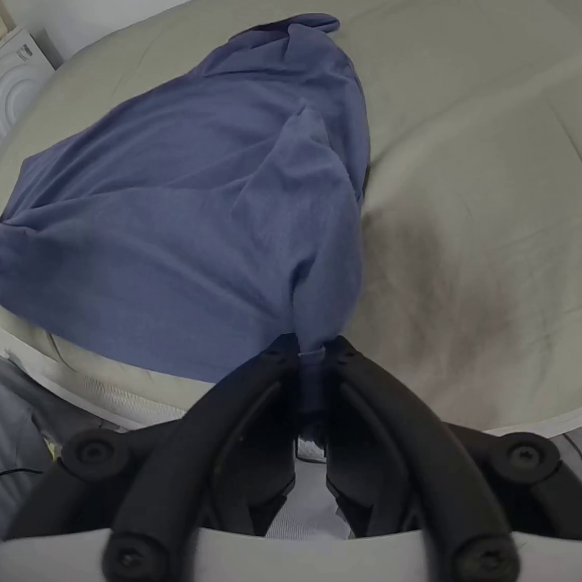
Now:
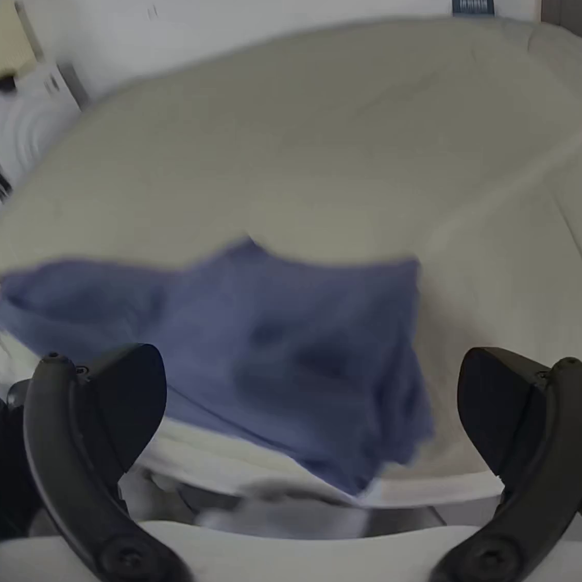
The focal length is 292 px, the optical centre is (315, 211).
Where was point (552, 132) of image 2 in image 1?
[551, 48]
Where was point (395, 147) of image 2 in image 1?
[374, 56]
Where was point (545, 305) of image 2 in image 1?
[560, 221]
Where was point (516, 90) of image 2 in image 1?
[509, 11]
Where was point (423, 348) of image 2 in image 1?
[411, 270]
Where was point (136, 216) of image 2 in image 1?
hidden
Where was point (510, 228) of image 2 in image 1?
[510, 134]
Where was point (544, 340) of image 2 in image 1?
[563, 263]
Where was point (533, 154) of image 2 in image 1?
[532, 66]
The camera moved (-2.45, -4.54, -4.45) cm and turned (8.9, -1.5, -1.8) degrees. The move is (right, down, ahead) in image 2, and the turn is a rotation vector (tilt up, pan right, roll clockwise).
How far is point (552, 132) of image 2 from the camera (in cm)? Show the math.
In image 1: (551, 48)
Lens distortion: too large to triangulate
Depth by eye ≈ 32.6 cm
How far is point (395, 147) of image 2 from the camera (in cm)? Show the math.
In image 1: (374, 56)
Lens distortion: too large to triangulate
Depth by eye ≈ 38.9 cm
